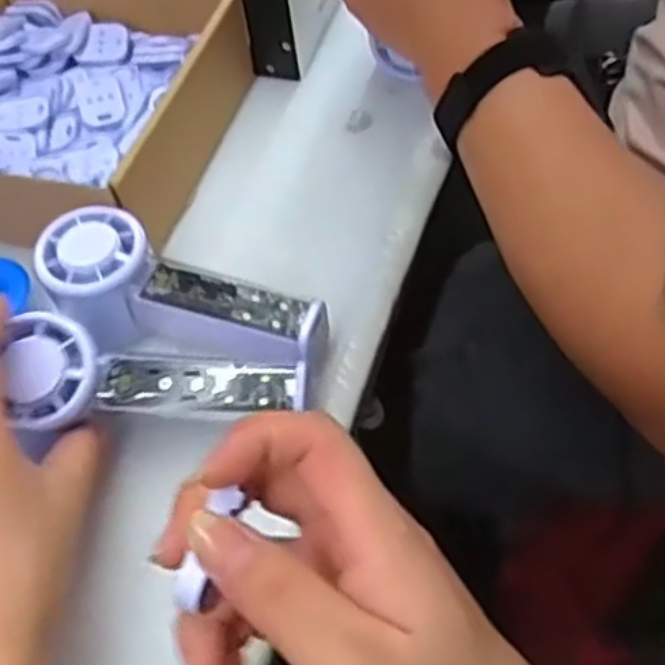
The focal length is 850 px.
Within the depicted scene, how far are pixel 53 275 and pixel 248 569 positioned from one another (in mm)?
237

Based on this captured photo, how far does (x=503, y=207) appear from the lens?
0.413 meters

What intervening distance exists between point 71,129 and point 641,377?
0.398 metres

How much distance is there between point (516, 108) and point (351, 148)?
152mm

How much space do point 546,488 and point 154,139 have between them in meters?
0.316

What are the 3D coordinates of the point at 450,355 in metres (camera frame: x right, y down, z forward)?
(0.074, 0.014, 0.532)

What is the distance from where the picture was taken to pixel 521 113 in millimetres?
414

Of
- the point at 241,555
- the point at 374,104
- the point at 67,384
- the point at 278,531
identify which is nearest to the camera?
the point at 241,555

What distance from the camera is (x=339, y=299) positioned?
472 millimetres

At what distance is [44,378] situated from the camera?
1.299 ft

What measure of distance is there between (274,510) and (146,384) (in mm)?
136

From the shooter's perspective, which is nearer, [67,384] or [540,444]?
[67,384]

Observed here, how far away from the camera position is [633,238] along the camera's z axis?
1.178ft

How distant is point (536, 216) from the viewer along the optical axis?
0.396 meters

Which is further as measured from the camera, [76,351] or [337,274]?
[337,274]

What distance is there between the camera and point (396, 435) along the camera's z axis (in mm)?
553

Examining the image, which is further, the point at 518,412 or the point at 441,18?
the point at 518,412

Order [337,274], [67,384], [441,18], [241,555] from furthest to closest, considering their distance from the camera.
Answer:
[337,274] > [441,18] > [67,384] > [241,555]

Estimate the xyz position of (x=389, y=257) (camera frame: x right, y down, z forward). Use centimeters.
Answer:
(3.3, -4.4, 48.9)

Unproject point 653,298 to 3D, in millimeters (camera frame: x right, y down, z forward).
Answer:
(130, -14, 341)

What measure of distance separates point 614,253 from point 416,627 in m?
0.189

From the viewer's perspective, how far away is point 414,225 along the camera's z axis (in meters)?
0.505

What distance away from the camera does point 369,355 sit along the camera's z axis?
455mm
